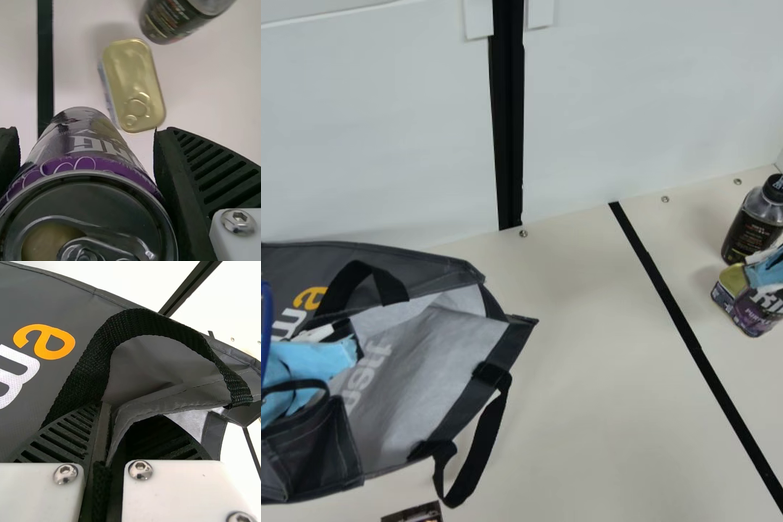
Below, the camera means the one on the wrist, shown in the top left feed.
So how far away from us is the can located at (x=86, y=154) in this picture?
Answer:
89 mm
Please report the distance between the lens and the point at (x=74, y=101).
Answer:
342 mm
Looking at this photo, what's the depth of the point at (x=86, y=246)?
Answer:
80 mm
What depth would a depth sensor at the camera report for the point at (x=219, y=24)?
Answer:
391 mm
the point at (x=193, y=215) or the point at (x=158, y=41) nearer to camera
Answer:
the point at (x=193, y=215)
